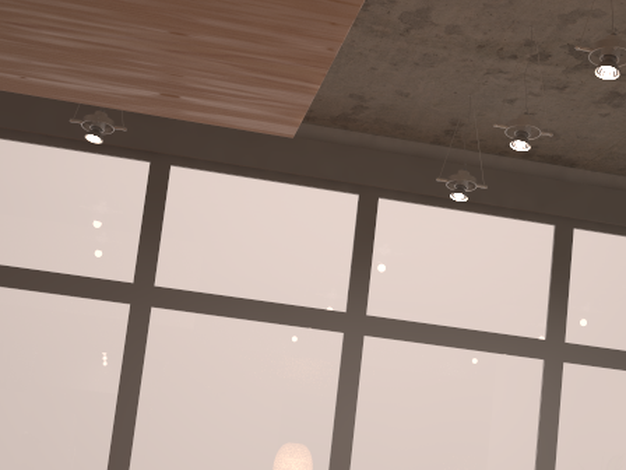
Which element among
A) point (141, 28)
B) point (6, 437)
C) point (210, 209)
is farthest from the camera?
point (210, 209)

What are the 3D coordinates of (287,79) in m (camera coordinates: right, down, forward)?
(-0.06, -0.40, 3.21)

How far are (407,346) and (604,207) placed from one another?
1259 millimetres

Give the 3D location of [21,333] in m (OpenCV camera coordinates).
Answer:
(-1.33, 0.45, 5.68)

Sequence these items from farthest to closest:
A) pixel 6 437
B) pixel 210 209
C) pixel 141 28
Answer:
pixel 210 209, pixel 6 437, pixel 141 28

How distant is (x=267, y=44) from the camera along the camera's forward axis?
2993 mm

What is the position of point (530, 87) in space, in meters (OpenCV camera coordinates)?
(0.93, -0.63, 5.25)

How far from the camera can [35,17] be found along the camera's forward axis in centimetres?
301

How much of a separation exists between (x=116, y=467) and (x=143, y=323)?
67 cm

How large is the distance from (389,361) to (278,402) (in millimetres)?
573

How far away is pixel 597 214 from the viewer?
20.4 ft

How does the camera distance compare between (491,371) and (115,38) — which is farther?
(491,371)

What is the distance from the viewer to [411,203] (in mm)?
6112

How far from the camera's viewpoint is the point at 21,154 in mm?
5854

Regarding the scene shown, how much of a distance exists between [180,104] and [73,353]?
8.12 feet

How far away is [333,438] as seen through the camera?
5811 mm

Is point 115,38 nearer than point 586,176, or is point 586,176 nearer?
point 115,38

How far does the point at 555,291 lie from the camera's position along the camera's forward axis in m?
6.14

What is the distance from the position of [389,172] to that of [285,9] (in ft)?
11.0

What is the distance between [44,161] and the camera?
586cm

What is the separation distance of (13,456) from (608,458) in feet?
9.35

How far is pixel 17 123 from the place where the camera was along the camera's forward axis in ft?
19.1

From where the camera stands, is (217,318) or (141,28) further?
(217,318)
